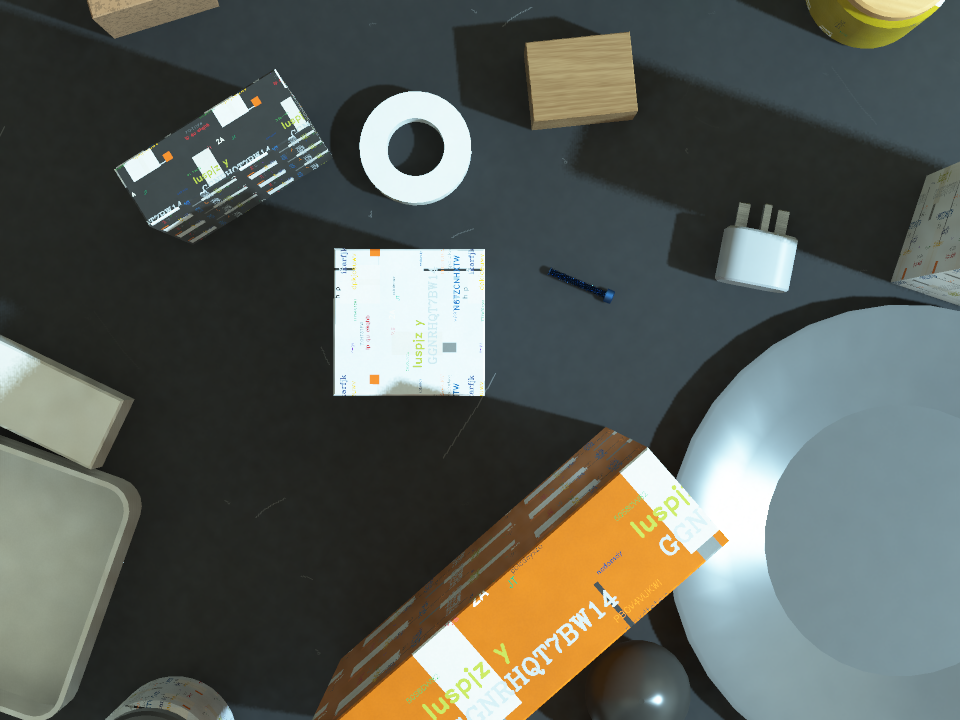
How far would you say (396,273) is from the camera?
3.416ft

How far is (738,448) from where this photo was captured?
4.035 feet

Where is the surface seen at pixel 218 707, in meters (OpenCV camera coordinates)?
(-0.142, 0.189, 1.210)

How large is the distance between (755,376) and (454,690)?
0.36m

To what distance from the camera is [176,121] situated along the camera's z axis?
124.4cm

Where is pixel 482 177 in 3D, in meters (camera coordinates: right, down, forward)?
(0.001, -0.102, 1.244)

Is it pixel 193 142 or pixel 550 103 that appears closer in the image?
pixel 193 142

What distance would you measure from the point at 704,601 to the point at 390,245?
0.26 m

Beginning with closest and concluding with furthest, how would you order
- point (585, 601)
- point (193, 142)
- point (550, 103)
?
point (585, 601) → point (193, 142) → point (550, 103)

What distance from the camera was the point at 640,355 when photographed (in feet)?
4.08

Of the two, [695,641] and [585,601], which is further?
[695,641]

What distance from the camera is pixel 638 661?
1.19 m

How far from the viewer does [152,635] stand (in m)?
1.24

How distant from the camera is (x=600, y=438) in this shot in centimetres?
119.4

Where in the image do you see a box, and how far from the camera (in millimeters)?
(409, 322), 1041 millimeters

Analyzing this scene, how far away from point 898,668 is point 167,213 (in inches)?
19.00

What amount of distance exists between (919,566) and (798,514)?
2.89 inches

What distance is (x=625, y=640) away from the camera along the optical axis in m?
1.24
